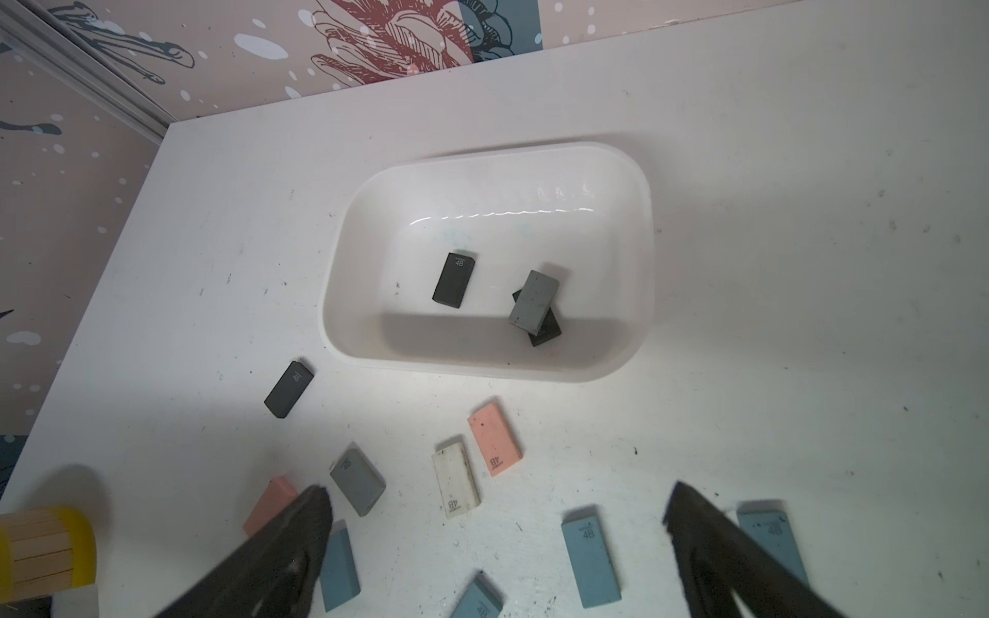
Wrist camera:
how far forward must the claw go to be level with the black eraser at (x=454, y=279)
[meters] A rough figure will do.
0.22 m in the pointing direction.
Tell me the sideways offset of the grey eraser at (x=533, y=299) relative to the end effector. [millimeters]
Looks like 27 mm right.
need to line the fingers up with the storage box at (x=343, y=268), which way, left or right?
Left, no doubt.
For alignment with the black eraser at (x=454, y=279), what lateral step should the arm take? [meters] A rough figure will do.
About 0.04 m left, I think.
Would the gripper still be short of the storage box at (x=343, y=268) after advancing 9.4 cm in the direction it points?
yes
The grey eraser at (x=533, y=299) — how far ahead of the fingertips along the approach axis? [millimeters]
185 mm forward.
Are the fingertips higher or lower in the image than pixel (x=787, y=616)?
The fingertips are higher in the image.
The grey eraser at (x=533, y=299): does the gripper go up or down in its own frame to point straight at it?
Shift down.
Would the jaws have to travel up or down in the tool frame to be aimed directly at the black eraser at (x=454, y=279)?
Shift down.
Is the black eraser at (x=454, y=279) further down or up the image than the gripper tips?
In the image, the black eraser at (x=454, y=279) appears further up.
